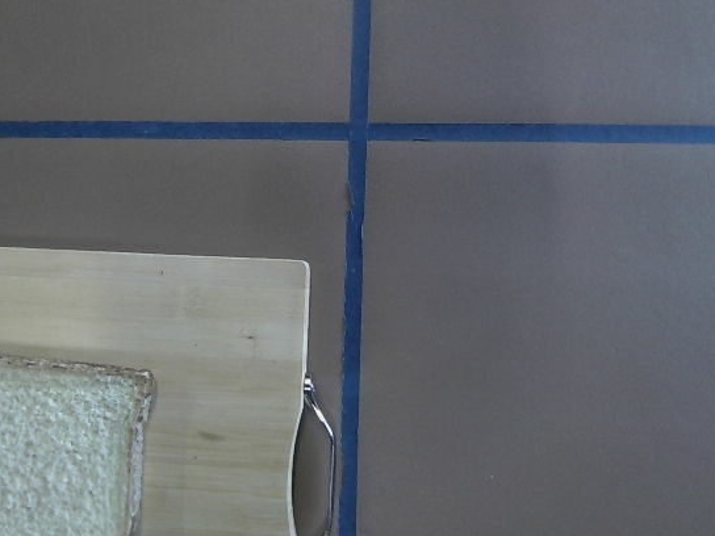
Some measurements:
**depth of the spot at x=677, y=296
Measure in centimeters. Tell me briefly.**
Depth: 34.2 cm.

**For this image, determine the depth of the metal handle at x=333, y=467. Measure in centimeters. Tell me briefly.**
It's 34.3 cm away.

**From where this photo was taken, how far away is the spot at x=589, y=120? Measure in centimeters. Tell me briefly.**
That's 34.7 cm.

**Depth reading at the spot at x=702, y=80? Measure in centimeters. Tell me briefly.**
Approximately 34.6 cm.

